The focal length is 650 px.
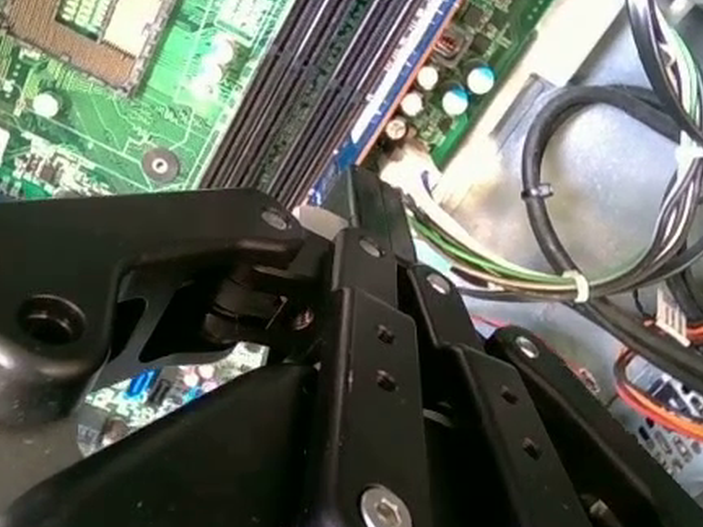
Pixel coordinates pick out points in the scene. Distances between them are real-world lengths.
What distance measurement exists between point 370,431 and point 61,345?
0.035 metres

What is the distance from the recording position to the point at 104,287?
3.04 inches

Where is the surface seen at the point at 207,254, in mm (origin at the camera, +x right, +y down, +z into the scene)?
(-22, -1, 96)

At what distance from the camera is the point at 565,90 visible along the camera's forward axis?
21.3 centimetres

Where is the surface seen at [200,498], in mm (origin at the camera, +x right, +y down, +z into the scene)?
(-15, 23, 64)

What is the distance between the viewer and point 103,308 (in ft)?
0.245

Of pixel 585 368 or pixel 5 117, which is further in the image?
pixel 585 368

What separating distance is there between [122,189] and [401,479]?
17.0 cm

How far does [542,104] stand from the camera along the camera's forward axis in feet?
0.709

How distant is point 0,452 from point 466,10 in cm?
17.0

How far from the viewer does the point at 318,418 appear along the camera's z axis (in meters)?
0.076

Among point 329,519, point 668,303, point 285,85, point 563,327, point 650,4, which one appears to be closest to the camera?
point 329,519

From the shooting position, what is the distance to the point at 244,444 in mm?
73

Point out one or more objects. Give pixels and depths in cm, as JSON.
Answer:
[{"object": "ram", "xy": [423, 38], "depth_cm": 16.4}]

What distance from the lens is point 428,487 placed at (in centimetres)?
7.1

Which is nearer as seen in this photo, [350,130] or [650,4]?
[650,4]

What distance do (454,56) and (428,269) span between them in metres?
0.085

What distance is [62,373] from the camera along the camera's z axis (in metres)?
0.066
